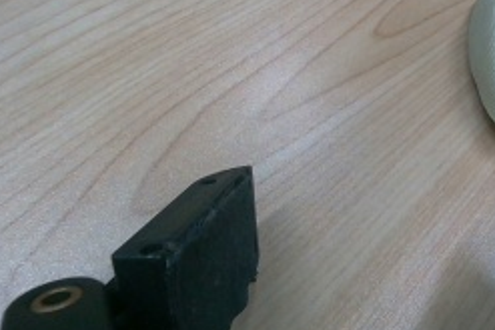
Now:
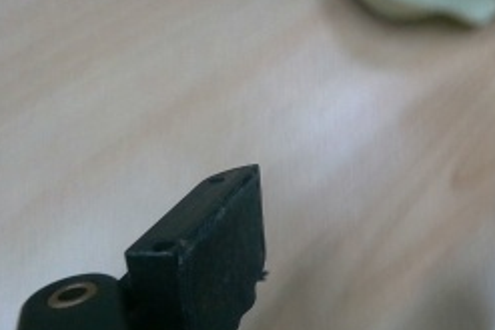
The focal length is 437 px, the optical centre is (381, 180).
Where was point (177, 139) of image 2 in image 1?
out of view
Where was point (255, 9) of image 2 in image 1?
out of view
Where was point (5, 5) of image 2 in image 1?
out of view
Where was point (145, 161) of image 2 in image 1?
out of view
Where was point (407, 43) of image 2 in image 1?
out of view
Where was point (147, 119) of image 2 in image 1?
out of view
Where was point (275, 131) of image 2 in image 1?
out of view
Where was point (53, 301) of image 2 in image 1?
on the gripper
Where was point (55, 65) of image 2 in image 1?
out of view
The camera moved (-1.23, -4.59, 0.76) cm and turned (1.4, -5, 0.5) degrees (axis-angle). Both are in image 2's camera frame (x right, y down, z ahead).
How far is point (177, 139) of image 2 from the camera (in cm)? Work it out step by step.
Same point in image 1: out of view, so can't triangulate
Estimated depth ≈ 12.9 cm
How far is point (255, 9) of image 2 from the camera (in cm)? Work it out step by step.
Same point in image 1: out of view, so can't triangulate
Estimated depth ≈ 15.9 cm
